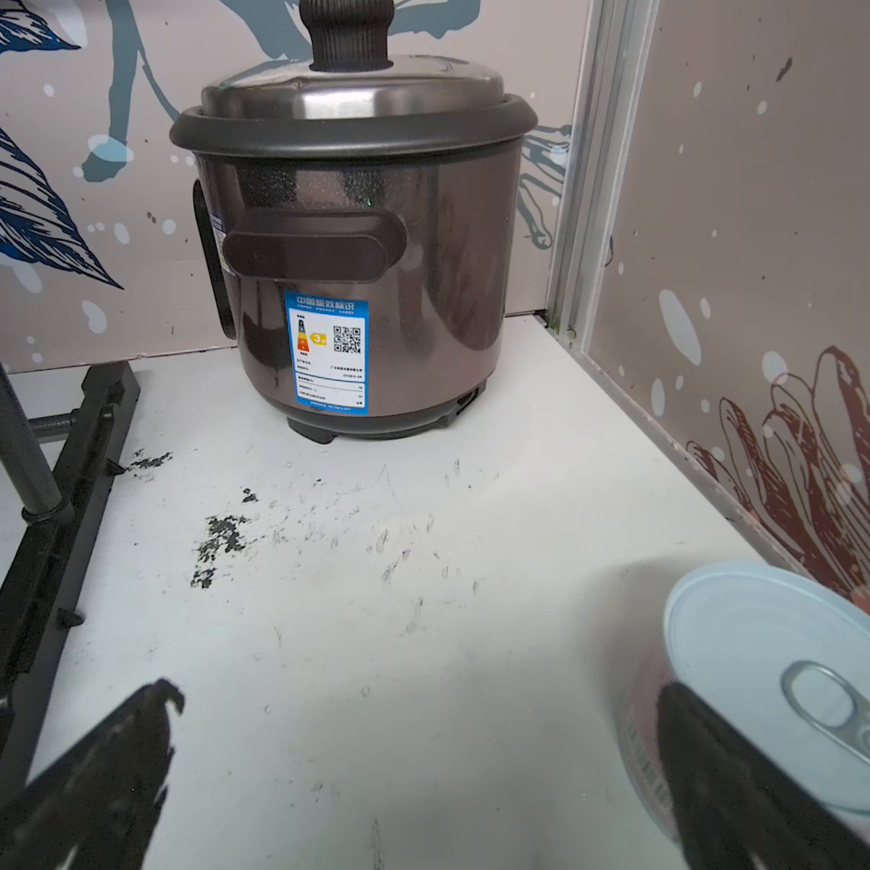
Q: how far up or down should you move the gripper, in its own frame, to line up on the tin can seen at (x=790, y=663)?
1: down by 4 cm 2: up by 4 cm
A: 1
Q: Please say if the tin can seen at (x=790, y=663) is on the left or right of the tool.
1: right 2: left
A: 1
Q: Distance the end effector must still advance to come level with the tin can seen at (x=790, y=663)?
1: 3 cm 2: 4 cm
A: 2
